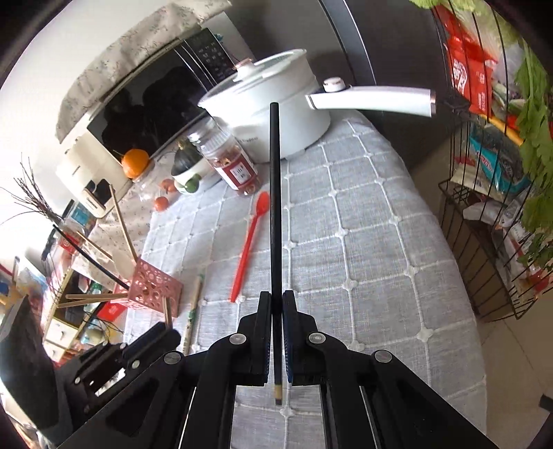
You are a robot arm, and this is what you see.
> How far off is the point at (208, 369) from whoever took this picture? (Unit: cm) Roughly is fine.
roughly 6 cm
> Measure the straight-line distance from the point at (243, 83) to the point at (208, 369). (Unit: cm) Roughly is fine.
roughly 34 cm
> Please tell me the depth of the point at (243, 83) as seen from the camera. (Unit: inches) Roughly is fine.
roughly 10 in
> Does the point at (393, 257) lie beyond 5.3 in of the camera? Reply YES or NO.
YES
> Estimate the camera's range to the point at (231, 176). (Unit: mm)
roughly 341 mm
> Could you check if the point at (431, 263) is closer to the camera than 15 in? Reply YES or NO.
YES
